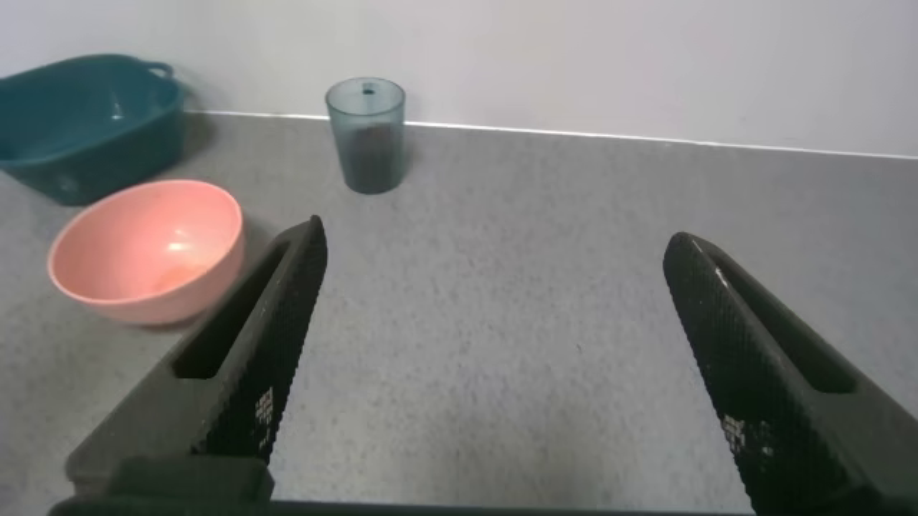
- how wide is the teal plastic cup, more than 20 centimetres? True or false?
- False.
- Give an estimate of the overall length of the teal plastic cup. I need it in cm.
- Approx. 13.8 centimetres.
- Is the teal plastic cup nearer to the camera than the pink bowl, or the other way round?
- The pink bowl.
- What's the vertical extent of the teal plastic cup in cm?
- Approx. 10.4 centimetres.
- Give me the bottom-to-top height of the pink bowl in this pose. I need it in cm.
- Approx. 7.1 centimetres.
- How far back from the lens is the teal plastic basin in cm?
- Approx. 59.0 centimetres.
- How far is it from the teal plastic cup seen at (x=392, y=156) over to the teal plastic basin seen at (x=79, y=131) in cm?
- Approx. 41.9 centimetres.
